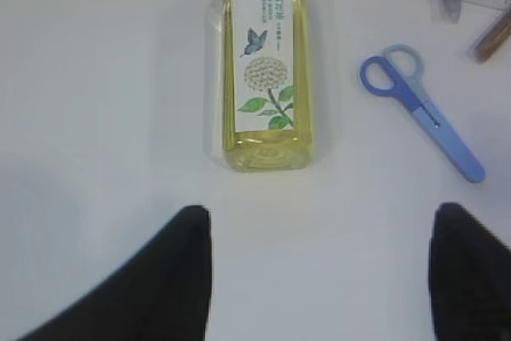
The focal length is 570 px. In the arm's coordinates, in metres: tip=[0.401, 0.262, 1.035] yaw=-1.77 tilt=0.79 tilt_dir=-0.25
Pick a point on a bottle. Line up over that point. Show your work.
Bottle: at (267, 115)
Going straight down, the gripper lands at: (290, 313)
Gap right in the image: about -0.019 m
Gap up in the image: about 0.114 m
Image right, in the arm's axes = (cos(yaw), sin(yaw)) = (cos(-1.77), sin(-1.77)) = (-0.198, -0.980)
Image up, in the arm's axes = (-sin(yaw), cos(yaw)) = (0.980, -0.198)
Move = gap right * image right + gap up * image up = -0.019 * (-0.198, -0.980) + 0.114 * (0.980, -0.198) = (0.115, -0.004) m
Goal = tip + move = (0.401, 0.262) + (0.115, -0.004) = (0.516, 0.258) m
Length of the move = sqrt(0.115^2 + (-0.004)^2) = 0.115 m
Already lined up (within 0.02 m)? 0.115 >= 0.02, so no
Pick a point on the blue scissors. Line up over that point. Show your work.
Blue scissors: at (406, 89)
Going straight down, the gripper lands at: (290, 313)
Gap right in the image: about 0.085 m
Gap up in the image: about 0.161 m
Image right, in the arm's axes = (cos(yaw), sin(yaw)) = (cos(-1.77), sin(-1.77)) = (-0.198, -0.980)
Image up, in the arm's axes = (-sin(yaw), cos(yaw)) = (0.980, -0.198)
Move = gap right * image right + gap up * image up = 0.085 * (-0.198, -0.980) + 0.161 * (0.980, -0.198) = (0.141, -0.115) m
Goal = tip + move = (0.401, 0.262) + (0.141, -0.115) = (0.542, 0.147) m
Length of the move = sqrt(0.141^2 + (-0.115)^2) = 0.182 m
Already lined up (within 0.02 m)? 0.182 >= 0.02, so no
